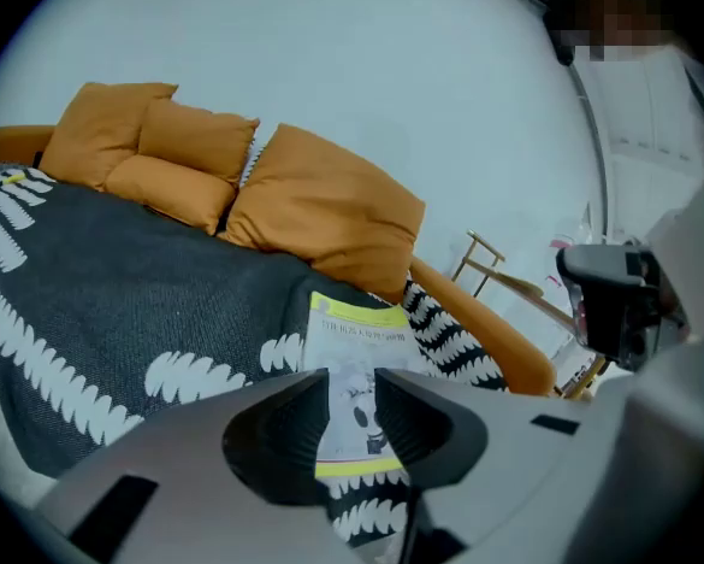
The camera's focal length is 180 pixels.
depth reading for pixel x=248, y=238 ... 39 centimeters
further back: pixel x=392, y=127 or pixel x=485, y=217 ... pixel x=485, y=217
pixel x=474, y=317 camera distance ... 38 centimeters
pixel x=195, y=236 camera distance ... 31 centimeters
